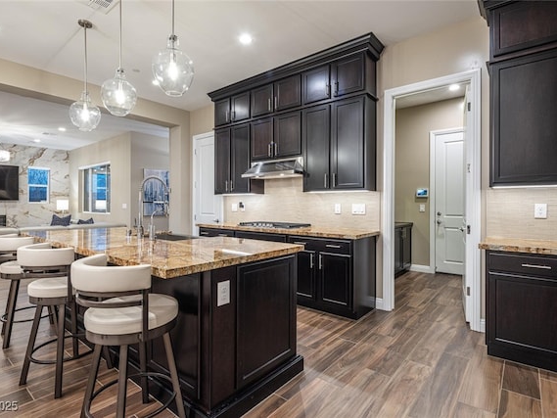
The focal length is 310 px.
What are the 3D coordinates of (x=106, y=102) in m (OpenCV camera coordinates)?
(-1.68, -1.04, 3.00)

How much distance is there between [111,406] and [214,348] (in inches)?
31.4

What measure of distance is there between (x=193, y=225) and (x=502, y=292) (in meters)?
4.95

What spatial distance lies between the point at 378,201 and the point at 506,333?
1713mm

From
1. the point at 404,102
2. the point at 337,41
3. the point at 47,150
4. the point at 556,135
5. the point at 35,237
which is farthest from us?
the point at 47,150

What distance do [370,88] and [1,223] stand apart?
34.4 ft

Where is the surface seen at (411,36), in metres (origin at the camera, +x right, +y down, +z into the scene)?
(1.43, -1.85, 3.34)

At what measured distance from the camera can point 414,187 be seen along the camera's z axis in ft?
18.4

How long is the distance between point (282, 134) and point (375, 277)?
216 cm

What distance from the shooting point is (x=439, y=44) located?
3206mm

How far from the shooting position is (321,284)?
3.41 meters

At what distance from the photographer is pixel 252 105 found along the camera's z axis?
454cm

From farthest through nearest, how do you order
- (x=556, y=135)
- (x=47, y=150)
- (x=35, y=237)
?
1. (x=47, y=150)
2. (x=35, y=237)
3. (x=556, y=135)

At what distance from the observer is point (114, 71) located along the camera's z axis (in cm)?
428

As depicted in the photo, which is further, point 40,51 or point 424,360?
point 40,51

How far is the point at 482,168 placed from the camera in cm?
293

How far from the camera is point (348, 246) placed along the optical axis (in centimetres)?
318

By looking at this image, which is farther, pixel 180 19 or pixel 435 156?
pixel 435 156

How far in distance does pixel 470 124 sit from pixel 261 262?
2493 mm

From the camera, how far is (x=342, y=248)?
321cm

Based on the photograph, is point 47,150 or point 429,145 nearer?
point 429,145

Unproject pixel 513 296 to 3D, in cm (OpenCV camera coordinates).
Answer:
(177, 65, 234)

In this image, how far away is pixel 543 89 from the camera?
240cm
